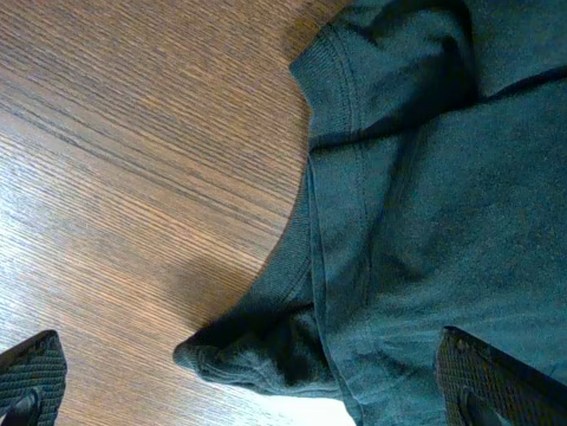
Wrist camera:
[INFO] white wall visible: No
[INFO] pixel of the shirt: 441,213
